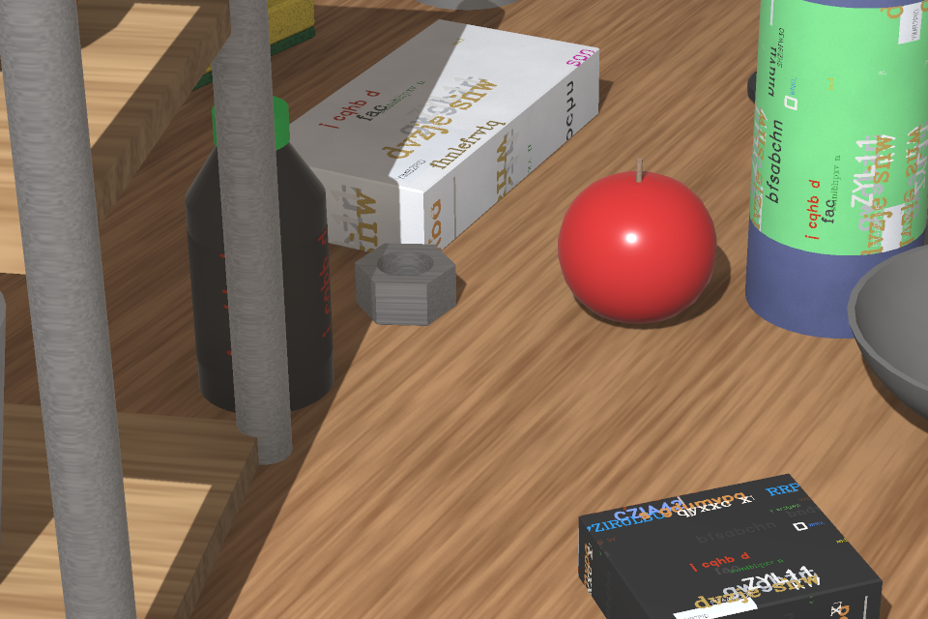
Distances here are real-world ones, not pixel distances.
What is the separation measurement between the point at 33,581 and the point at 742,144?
0.490 m

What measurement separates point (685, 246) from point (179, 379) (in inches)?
8.62

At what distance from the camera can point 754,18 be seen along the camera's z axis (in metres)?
1.302

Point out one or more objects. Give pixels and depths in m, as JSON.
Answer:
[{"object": "box", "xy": [443, 131], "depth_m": 1.077}]

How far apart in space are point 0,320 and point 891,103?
0.380 metres

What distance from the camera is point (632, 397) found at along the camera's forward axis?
93.2 centimetres

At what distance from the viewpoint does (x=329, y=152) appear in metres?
1.057

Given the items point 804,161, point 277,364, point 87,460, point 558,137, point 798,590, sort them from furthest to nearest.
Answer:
point 558,137 → point 804,161 → point 277,364 → point 798,590 → point 87,460

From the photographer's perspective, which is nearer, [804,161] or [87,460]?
[87,460]

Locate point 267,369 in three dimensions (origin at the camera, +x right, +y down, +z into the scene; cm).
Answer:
(-7.5, 2.3, 87.1)

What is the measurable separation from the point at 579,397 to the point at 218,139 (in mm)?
197

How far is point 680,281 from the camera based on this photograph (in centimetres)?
95.5

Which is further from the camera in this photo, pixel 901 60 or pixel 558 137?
pixel 558 137

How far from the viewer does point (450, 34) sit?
118.5 centimetres

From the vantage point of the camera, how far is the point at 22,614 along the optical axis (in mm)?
784

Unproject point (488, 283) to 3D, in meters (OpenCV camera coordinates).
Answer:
(0.011, -0.012, 1.021)

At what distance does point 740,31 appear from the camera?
128.6 centimetres

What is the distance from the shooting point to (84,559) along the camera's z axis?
0.676 m
